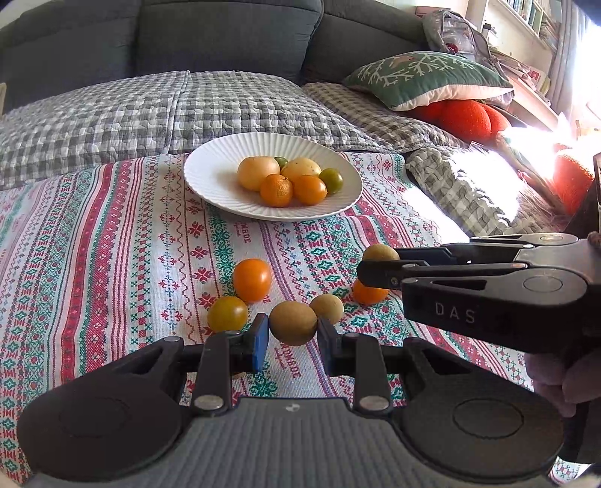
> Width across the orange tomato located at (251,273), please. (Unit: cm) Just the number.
3.1
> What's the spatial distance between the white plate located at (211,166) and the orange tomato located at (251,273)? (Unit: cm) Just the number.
17.4
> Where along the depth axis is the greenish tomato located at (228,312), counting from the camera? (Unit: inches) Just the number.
7.7
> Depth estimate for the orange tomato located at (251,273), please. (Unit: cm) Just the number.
22.2
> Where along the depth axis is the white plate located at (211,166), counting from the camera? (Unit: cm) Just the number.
32.4
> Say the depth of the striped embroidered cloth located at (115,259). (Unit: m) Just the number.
0.225
